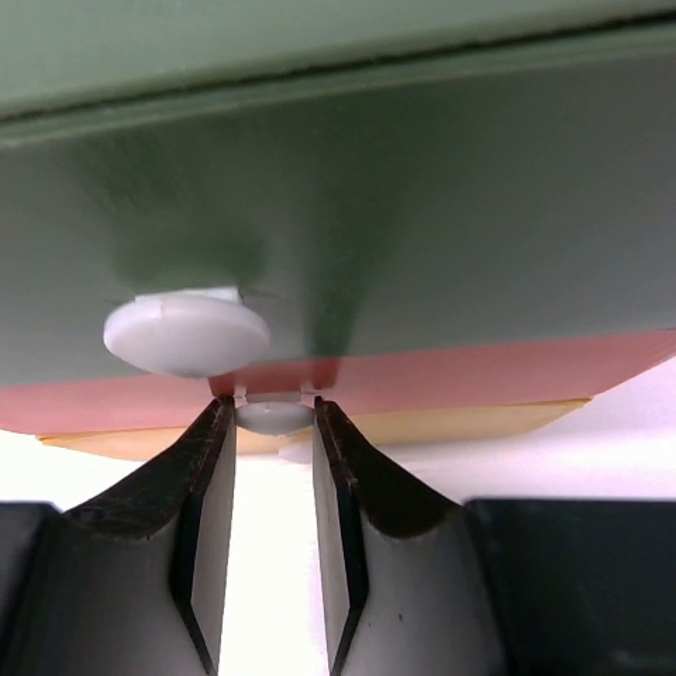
The true length of the small white knob seen at [196, 331], not its pixel size, is 20 millimetres.
